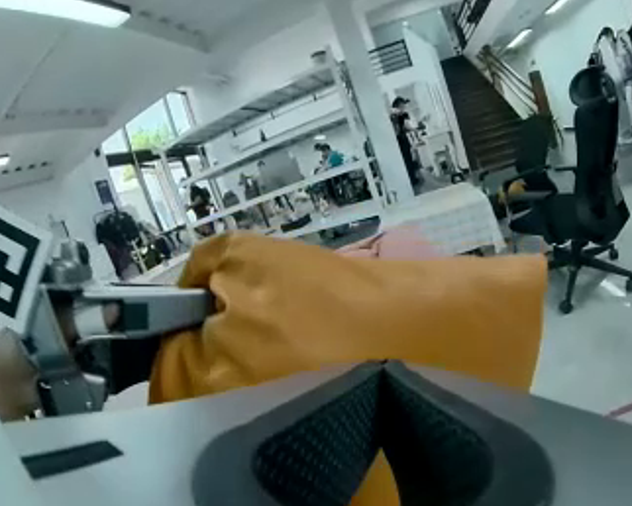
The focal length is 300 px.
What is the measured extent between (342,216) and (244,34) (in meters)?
2.087

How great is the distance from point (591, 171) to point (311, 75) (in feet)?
6.647

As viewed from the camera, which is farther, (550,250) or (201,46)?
(201,46)

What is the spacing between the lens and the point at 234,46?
260.3cm

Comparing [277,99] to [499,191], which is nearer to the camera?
[499,191]

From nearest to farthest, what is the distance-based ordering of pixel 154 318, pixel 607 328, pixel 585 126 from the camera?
pixel 154 318
pixel 585 126
pixel 607 328

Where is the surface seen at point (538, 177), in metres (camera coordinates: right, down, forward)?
(1.430, -0.474, 1.535)

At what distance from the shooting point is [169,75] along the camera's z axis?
9.647ft

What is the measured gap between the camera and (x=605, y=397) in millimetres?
706

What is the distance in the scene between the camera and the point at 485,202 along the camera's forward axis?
4.323 feet

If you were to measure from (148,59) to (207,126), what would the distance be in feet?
3.622

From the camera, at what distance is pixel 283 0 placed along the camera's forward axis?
2.290 metres

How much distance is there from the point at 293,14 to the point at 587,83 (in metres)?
2.593

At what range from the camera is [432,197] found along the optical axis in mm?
1805

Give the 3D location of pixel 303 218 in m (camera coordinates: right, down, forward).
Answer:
(-0.120, -0.308, 2.720)

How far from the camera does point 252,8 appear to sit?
238.7cm

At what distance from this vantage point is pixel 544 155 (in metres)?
1.454

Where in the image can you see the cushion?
(362, 301)
